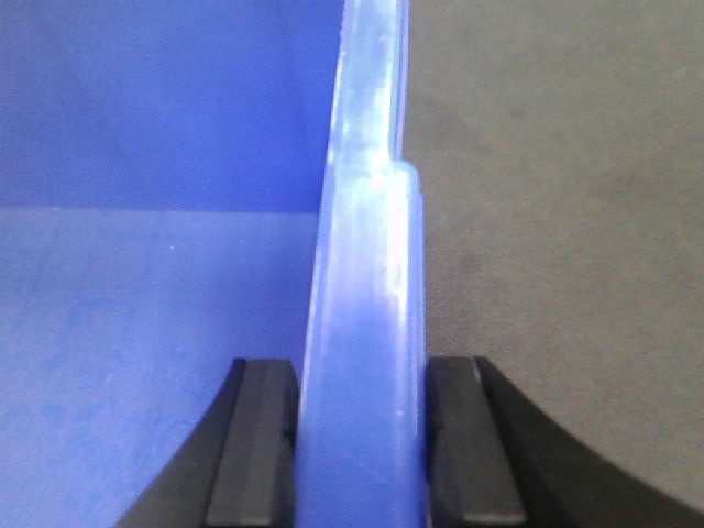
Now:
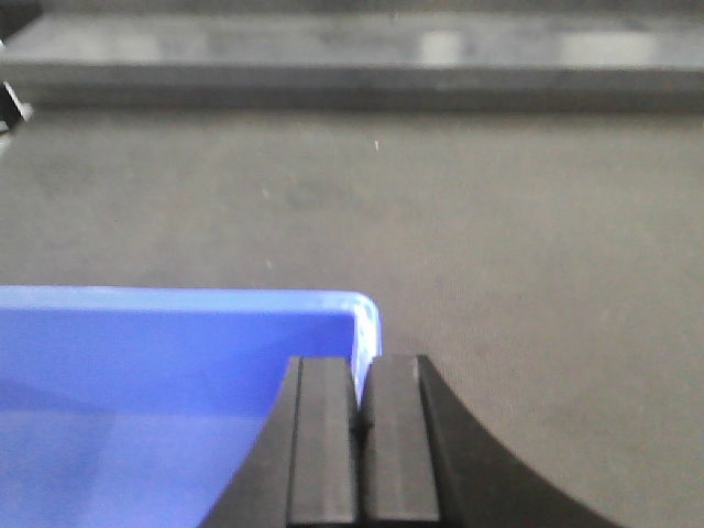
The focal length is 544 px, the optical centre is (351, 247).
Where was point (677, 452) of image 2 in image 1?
out of view
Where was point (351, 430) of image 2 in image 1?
on the gripper
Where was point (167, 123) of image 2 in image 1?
out of view
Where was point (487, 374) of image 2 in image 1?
[526, 139]
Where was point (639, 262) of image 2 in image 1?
out of view
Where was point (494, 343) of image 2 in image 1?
[536, 105]
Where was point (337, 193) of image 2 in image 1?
out of view
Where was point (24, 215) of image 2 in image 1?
out of view
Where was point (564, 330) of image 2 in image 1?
[626, 88]
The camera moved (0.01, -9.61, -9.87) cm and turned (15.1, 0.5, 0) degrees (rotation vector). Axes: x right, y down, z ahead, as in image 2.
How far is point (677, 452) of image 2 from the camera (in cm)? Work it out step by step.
In image 1: out of view, so can't triangulate
Depth by eye: about 49.2 cm
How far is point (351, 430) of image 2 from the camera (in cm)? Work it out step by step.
In image 1: it moves with the camera, so can't triangulate
Depth by eye: about 8.9 cm
